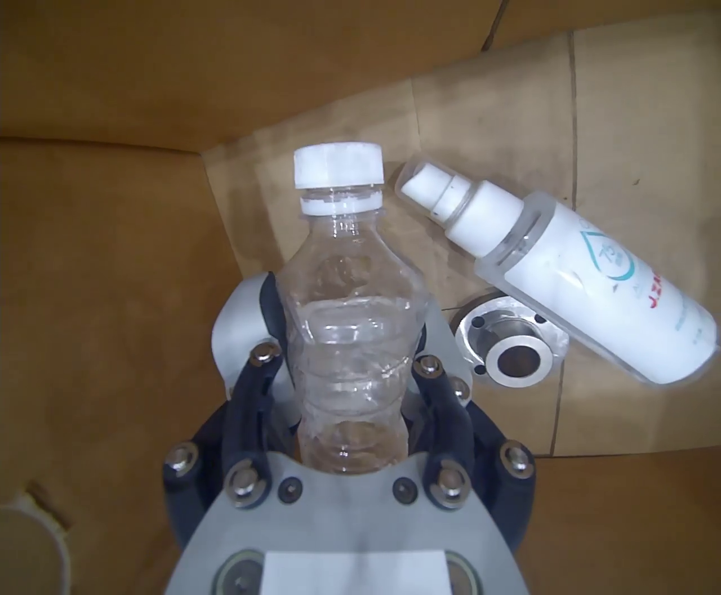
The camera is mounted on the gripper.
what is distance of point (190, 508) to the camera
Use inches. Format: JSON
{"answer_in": 2.4}
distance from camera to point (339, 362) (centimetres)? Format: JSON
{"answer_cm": 10.0}
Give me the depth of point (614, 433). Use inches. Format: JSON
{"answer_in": 6.0}
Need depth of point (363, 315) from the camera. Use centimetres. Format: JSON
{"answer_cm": 9.8}
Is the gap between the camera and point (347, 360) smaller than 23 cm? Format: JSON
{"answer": true}
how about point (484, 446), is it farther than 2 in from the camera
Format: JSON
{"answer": true}
